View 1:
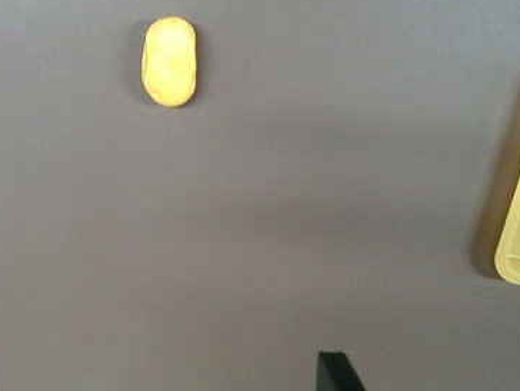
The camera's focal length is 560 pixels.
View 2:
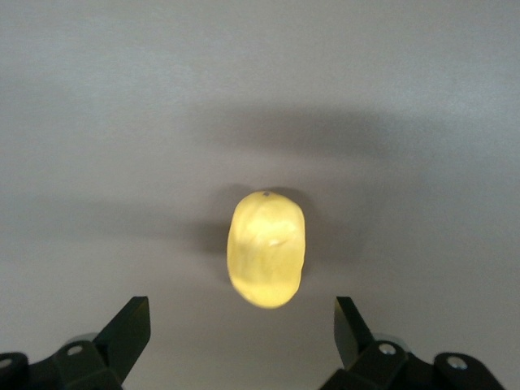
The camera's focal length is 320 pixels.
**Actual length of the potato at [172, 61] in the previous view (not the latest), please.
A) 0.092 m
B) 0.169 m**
A

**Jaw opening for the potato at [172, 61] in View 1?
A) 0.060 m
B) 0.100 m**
A

